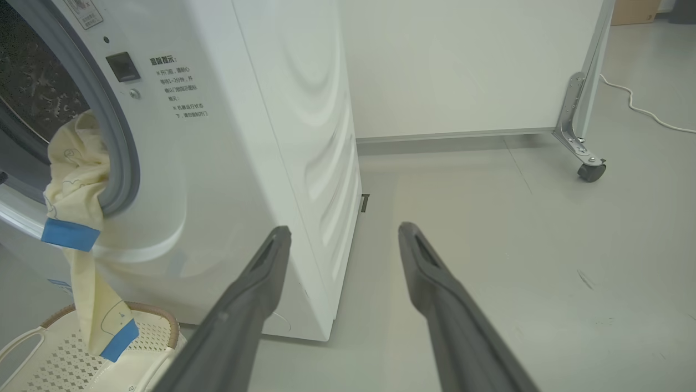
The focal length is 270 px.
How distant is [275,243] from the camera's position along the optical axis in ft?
0.309

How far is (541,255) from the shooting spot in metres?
0.554

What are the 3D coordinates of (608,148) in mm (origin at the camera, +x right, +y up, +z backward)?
(774, 141, -789)

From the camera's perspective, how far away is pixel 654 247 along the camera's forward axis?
525 millimetres

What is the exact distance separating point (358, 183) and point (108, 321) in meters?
0.544

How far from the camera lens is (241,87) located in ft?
0.731

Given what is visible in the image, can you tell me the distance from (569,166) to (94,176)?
3.382 feet

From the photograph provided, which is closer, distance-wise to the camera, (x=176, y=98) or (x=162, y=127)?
(x=176, y=98)

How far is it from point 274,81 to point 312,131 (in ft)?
0.365

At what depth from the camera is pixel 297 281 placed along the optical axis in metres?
0.348

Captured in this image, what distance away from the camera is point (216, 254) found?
34.0 cm

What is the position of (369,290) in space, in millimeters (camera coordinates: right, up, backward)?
(45, -189, -548)

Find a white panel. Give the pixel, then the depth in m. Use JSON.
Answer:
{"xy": [462, 64], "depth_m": 0.703}

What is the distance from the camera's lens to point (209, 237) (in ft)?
1.045

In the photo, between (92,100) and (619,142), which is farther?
(619,142)

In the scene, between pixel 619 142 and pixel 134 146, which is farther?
pixel 619 142

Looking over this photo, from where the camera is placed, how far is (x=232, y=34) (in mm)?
209

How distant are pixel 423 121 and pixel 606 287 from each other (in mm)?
558
